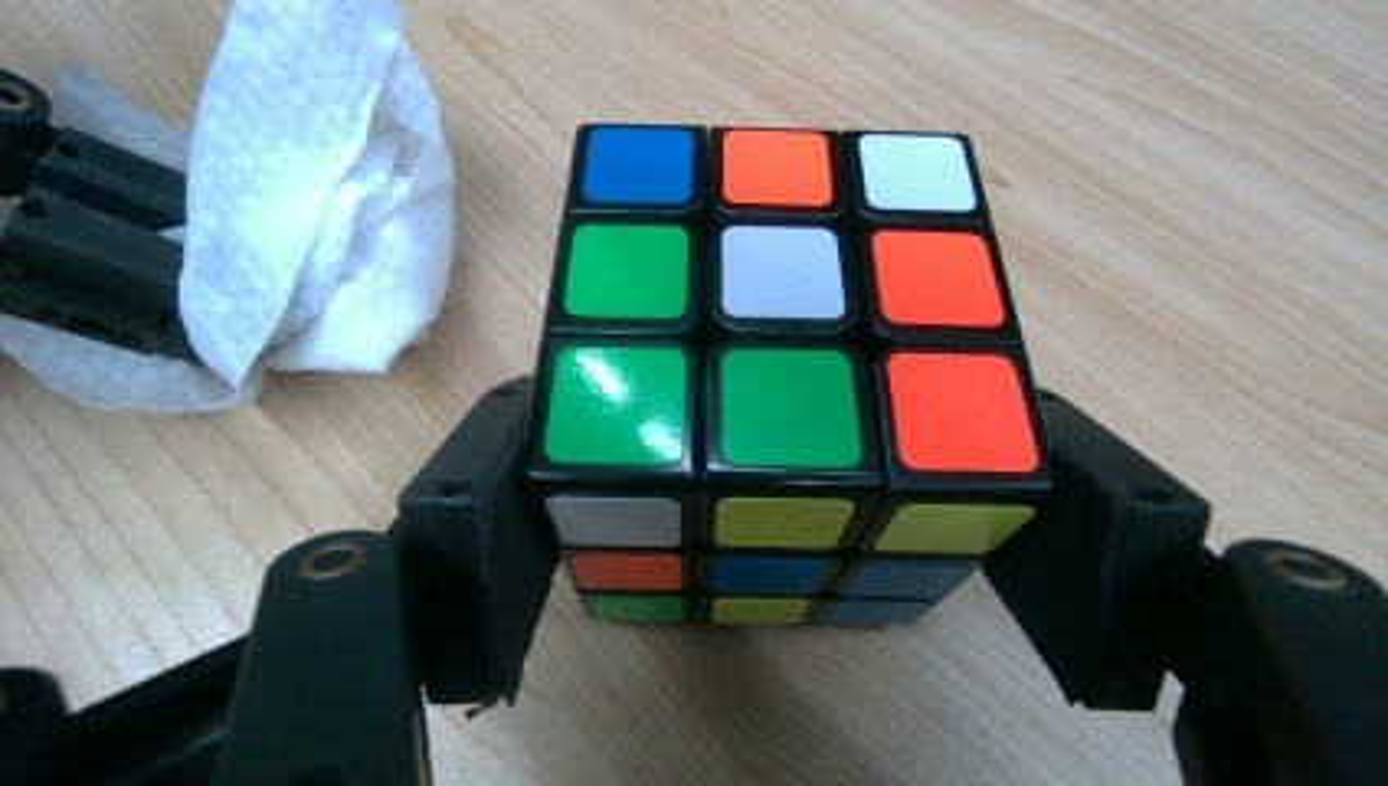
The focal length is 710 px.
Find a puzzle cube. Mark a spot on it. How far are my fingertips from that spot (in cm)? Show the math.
Where the fingertips would meet: at (749, 434), depth ≈ 11.2 cm
Puzzle cube: at (787, 469), depth ≈ 6.5 cm
Ahead = object depth − fingertip depth = 6.5 − 11.2 = -4.7 cm
Right of the fingertips ≈ 0.0 cm
Down from the fingertips ≈ 0.1 cm
Straight-line distance = √(ahead² + right² + down²) = √((-4.7)² + 0.0² + 0.1²) = 4.7 cm
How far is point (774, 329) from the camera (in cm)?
7.2
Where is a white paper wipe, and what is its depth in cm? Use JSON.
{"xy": [319, 168], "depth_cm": 12.1}
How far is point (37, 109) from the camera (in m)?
0.111
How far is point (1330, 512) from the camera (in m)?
0.137
